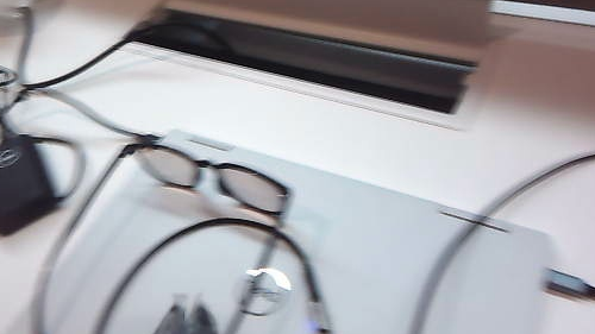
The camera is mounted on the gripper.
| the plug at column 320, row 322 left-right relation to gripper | right |
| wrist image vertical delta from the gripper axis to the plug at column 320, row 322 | 20.4 centimeters down |
